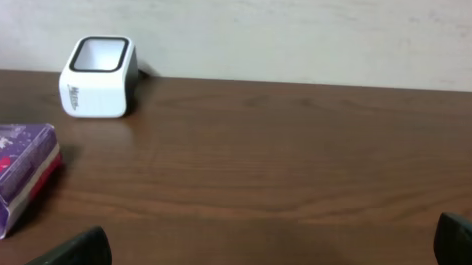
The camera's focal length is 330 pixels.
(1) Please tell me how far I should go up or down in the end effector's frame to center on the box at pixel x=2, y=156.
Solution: You'd move 7.0 centimetres down.
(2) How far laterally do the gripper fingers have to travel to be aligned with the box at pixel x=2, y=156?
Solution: Looks like 23.6 centimetres to the left.
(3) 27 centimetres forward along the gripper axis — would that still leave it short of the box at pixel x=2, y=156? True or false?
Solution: False
